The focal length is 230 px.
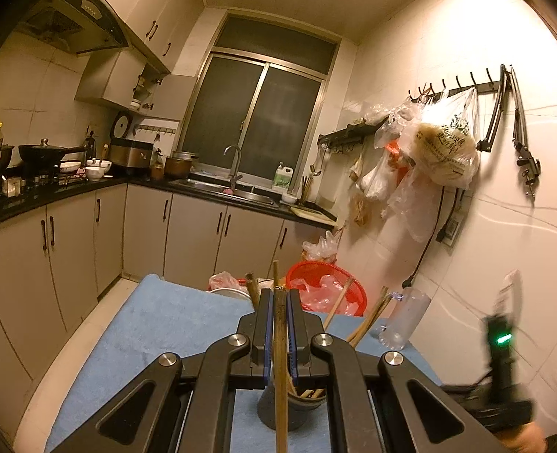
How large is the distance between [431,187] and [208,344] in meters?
0.78

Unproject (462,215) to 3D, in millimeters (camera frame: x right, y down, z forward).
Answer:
(567, -42, 525)

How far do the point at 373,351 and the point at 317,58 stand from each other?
92.15 inches

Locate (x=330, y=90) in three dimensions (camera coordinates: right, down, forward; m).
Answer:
(0.468, -1.252, 1.756)

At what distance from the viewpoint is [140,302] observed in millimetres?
370

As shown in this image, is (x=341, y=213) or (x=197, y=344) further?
(x=341, y=213)

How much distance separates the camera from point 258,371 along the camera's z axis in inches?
2.60

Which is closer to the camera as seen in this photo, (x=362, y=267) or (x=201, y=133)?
(x=362, y=267)

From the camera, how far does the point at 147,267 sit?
1429 mm

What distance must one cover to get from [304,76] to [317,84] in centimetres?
14.2

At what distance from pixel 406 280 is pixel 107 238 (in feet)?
5.22

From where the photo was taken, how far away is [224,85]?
1722mm

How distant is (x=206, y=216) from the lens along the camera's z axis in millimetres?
1380

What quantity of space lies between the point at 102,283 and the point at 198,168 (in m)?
1.26

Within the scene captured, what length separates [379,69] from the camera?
119.4 centimetres

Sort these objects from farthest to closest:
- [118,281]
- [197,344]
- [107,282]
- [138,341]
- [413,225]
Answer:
[118,281] > [107,282] > [413,225] > [197,344] > [138,341]

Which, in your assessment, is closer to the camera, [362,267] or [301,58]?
[362,267]

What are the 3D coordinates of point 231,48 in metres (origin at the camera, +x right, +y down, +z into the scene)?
(-0.447, -1.684, 1.605)

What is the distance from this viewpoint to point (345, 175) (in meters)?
1.47

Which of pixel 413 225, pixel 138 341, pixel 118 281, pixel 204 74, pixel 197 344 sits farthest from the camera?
pixel 204 74

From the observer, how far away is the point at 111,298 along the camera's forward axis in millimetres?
1170

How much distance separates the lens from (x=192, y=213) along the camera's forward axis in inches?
53.63

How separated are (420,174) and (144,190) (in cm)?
148.8
